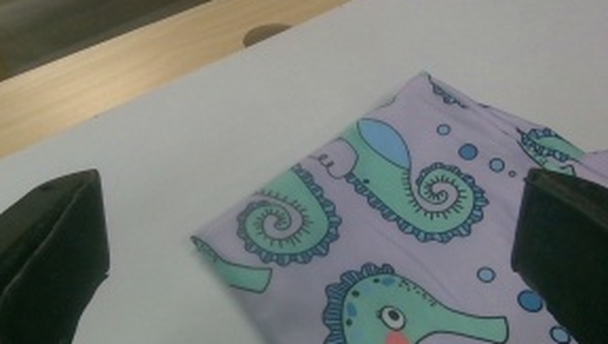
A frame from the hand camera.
Q: the camera and the spot at pixel <364, 279> more than 10cm apart? Answer yes or no.
A: yes
Q: What's the z-distance of the spot at pixel <442, 3> from the camera? (in cm)
A: The distance between the lens and the spot at pixel <442, 3> is 35.8cm.
Q: how much behind the spot at pixel <583, 203> is the spot at pixel <70, 144>
(in cm)
A: The additional distance from the camera to the spot at pixel <70, 144>, beyond the spot at pixel <583, 203>, is 14.8cm.
Q: The spot at pixel <368, 136>: less than 34cm from camera? Answer yes or no.
A: yes
Q: Given the spot at pixel <376, 131> and the spot at pixel <296, 91>, return the one closer to the camera.
A: When the spot at pixel <376, 131> and the spot at pixel <296, 91> are compared by distance to the camera, the closer is the spot at pixel <376, 131>.
